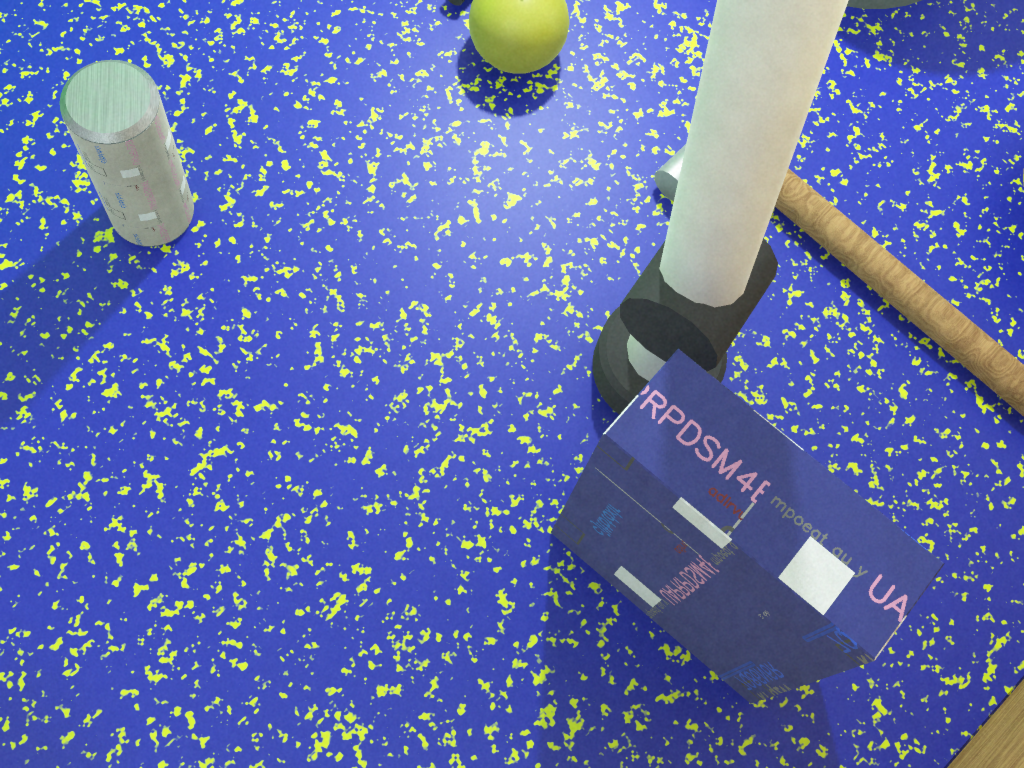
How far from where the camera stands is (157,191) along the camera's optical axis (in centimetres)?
72.7

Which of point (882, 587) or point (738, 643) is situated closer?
point (882, 587)

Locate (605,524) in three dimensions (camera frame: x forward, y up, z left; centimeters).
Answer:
(65.9, -7.5, -5.0)

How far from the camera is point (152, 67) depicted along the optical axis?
0.832 meters

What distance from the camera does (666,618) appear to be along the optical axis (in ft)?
2.336

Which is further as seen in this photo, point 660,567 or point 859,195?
point 859,195

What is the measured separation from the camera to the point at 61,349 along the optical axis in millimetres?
759

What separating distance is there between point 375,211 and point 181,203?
124mm

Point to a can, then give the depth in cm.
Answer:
(128,150), 67.6 cm

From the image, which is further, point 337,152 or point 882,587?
point 337,152

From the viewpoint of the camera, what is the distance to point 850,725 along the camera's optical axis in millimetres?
725

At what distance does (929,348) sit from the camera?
2.668 ft

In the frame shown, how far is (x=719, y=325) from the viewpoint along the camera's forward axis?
642mm

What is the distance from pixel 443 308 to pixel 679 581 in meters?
0.249

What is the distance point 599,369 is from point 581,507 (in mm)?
123

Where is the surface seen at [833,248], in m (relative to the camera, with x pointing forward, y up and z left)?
(0.814, 0.089, -0.212)

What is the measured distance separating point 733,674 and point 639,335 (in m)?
0.201

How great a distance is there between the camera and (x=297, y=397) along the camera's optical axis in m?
0.762
